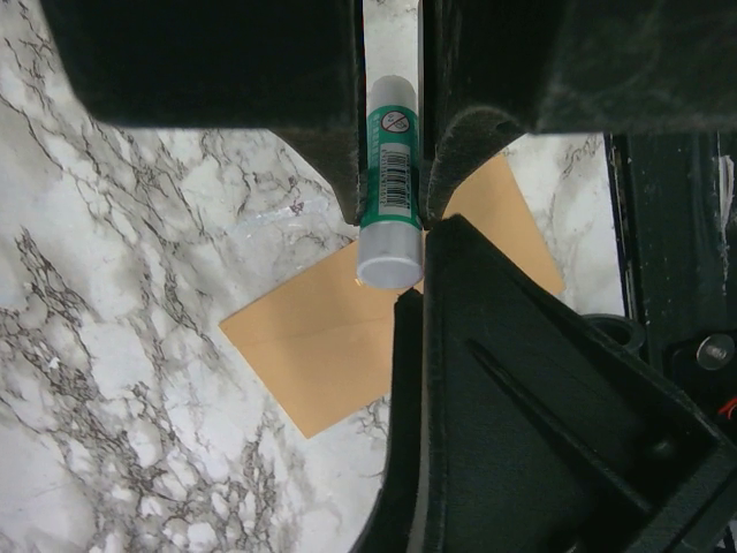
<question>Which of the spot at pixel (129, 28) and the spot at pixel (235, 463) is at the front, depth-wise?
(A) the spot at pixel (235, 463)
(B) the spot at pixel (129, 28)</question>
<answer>B</answer>
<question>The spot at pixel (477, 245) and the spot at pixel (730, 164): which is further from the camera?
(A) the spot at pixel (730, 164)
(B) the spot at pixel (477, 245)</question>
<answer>A</answer>
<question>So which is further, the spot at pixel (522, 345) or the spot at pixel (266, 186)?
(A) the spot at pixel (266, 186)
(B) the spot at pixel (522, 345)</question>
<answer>A</answer>
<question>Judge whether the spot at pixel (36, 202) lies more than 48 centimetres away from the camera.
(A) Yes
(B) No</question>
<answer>B</answer>
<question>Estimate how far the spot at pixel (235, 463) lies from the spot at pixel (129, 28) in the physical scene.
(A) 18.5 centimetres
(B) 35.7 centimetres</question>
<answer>B</answer>
